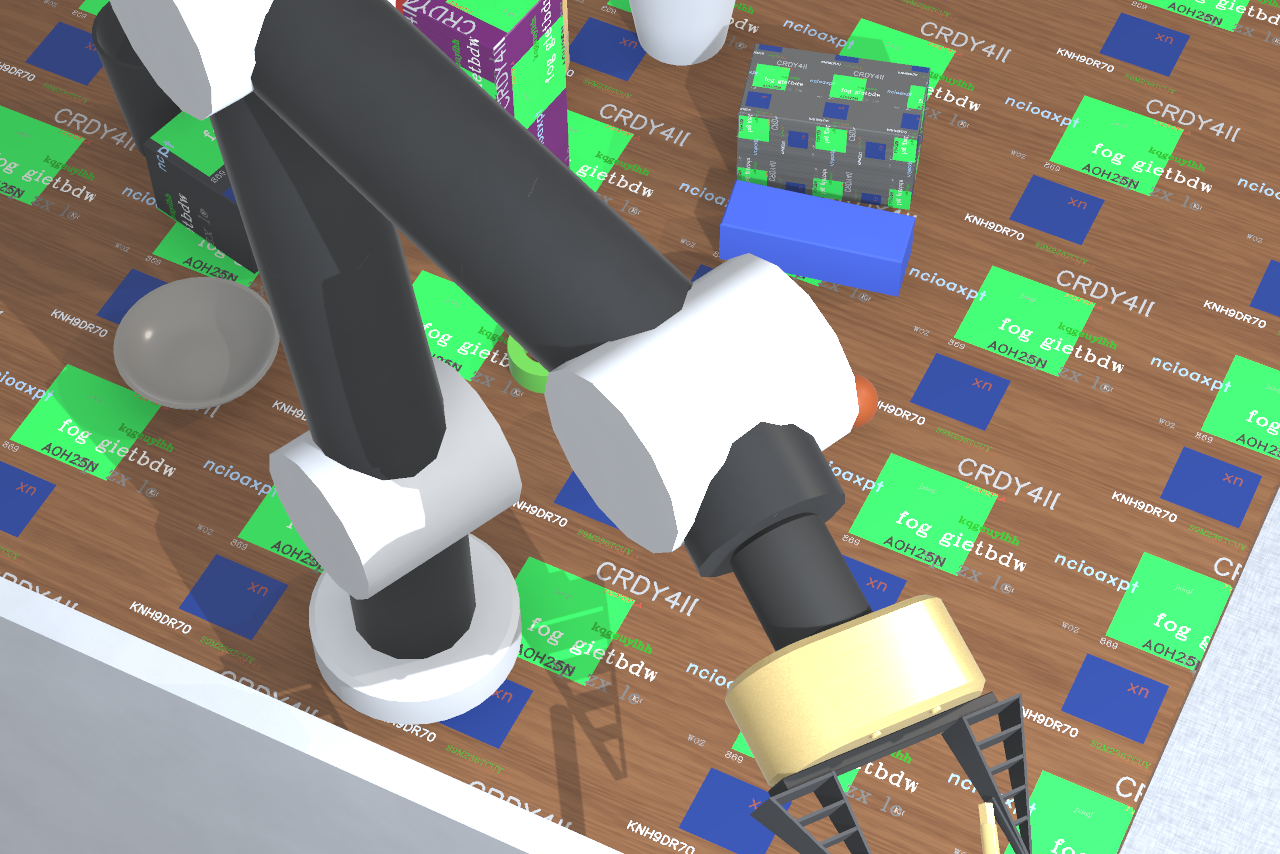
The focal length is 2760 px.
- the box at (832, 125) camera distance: 6.0 ft.
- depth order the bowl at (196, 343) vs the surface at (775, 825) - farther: The bowl at (196, 343).
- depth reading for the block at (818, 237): 6.0 ft.
